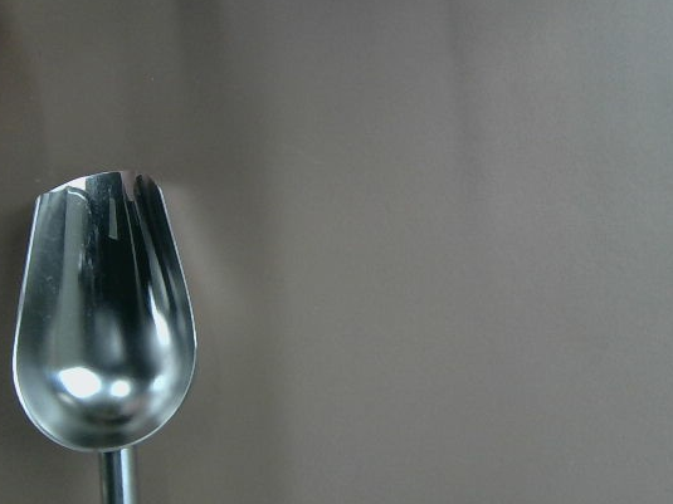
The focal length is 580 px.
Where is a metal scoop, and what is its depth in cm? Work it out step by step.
Position in the image: (106, 342)
Edge pixels: (92, 450), (127, 171)
Apparent size = √((127 − 92)² + (450 − 171)²) = 281 px
Physical size ≈ 14.7 cm
Distance = focal length × physical size / apparent size = 580 × 14.7 / 281 = 30.3 cm
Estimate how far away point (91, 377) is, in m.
0.302
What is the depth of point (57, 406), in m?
0.302
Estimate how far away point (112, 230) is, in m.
0.311
